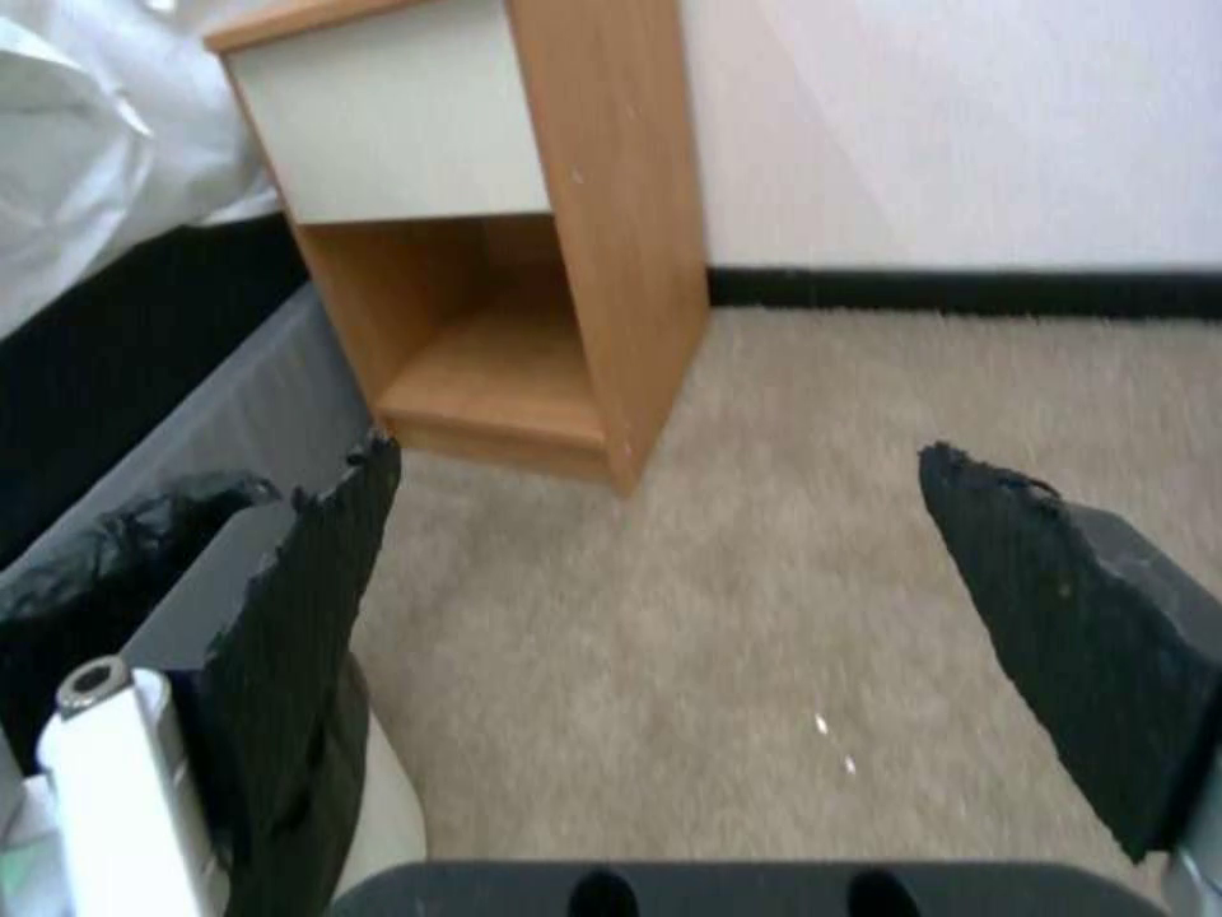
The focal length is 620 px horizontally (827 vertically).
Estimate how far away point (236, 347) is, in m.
0.799
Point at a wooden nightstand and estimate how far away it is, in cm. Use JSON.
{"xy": [481, 161], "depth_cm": 57.8}
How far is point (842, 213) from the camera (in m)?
0.797
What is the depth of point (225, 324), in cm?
78.5
